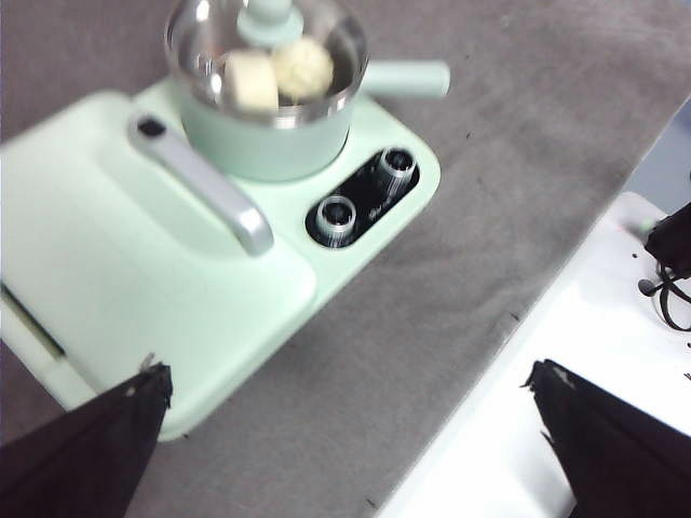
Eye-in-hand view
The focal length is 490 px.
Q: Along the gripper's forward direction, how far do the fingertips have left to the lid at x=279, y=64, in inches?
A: around 12.9 inches
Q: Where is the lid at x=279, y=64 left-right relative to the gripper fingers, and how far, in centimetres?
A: left 6.2 centimetres
